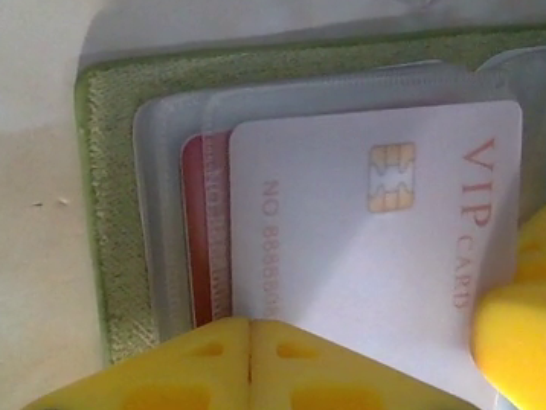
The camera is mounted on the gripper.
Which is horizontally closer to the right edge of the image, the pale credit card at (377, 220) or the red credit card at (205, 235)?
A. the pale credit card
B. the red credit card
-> A
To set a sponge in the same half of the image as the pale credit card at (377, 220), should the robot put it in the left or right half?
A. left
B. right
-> B
